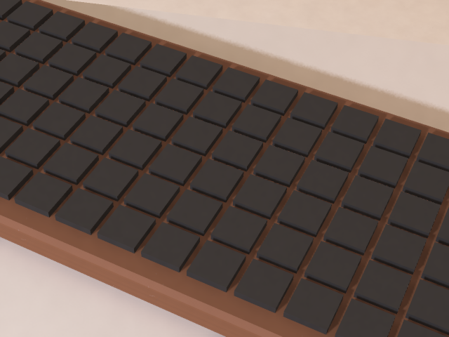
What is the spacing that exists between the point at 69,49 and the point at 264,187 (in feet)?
0.41

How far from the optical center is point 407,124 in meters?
0.34

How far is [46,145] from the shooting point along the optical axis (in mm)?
324

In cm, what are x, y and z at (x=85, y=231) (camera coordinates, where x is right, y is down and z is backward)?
(-5.3, 2.4, -29.5)

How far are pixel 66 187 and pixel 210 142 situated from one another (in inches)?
2.46

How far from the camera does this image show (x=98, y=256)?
288 mm

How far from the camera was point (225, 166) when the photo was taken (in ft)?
1.04

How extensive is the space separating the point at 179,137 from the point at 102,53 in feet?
0.23

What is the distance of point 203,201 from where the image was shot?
30.4cm

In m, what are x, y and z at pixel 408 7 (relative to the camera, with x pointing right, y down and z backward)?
(0.487, -0.425, -2.066)

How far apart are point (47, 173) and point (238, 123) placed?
0.08 m

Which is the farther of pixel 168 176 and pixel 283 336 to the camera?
pixel 168 176

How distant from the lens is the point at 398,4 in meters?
2.07

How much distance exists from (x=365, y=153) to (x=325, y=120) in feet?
0.08

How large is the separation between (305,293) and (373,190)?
0.191 ft

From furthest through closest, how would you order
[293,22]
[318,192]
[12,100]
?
1. [293,22]
2. [12,100]
3. [318,192]

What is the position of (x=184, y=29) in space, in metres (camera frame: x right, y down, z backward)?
(-0.021, -0.073, -0.409)

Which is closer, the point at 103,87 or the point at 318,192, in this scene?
the point at 318,192

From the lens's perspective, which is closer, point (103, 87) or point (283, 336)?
point (283, 336)

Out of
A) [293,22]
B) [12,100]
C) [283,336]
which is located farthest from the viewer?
[293,22]

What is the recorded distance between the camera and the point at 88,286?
0.30 metres

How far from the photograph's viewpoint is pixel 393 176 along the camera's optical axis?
1.033 feet

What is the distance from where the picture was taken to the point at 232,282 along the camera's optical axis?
28.1 centimetres
